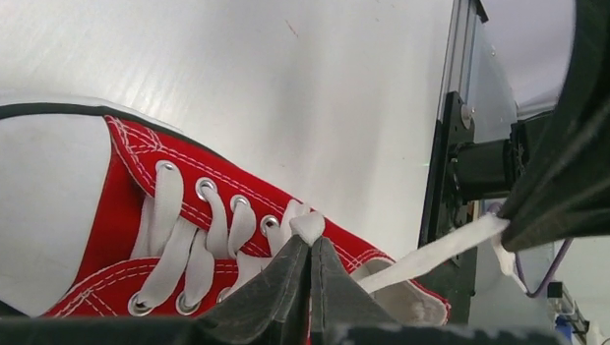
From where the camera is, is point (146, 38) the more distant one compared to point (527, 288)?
no
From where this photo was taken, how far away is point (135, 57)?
20.1 cm, roughly.
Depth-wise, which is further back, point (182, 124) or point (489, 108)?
Looks like point (489, 108).
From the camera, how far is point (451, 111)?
Roughly 48.2 cm from the viewpoint.
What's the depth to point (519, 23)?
62.8 cm.
